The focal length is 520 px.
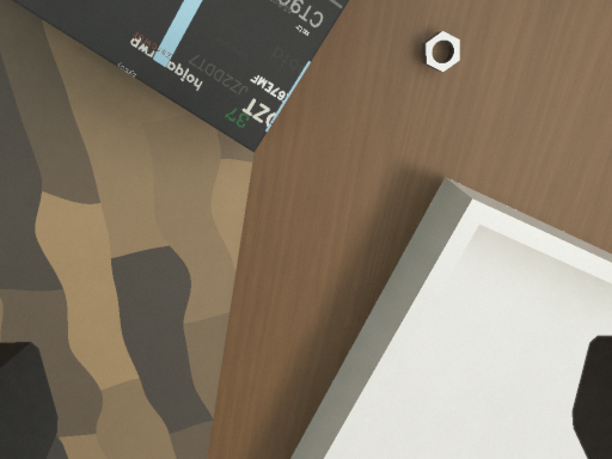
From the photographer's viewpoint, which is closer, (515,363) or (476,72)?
(476,72)

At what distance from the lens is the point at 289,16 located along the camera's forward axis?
0.533ft

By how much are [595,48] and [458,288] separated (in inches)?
4.44

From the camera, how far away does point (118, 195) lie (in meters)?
0.221

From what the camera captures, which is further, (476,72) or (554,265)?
(554,265)

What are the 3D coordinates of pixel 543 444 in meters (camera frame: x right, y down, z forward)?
(0.121, 0.109, 0.266)

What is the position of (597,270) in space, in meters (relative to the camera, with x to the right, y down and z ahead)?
(0.112, 0.016, 0.200)

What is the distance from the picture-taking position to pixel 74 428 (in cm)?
25.8

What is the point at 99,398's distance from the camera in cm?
25.3

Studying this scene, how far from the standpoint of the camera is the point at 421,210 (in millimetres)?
227

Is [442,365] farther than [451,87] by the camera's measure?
Yes

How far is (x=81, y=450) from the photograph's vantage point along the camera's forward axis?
0.262 meters

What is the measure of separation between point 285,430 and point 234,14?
0.642 feet

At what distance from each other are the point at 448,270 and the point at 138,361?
15.0 centimetres

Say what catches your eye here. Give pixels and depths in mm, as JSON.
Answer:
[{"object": "nut", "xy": [452, 55], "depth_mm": 201}]

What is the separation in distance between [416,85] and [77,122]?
0.137 metres

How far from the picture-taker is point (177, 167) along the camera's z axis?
0.715ft

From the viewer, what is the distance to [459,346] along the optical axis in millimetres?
246
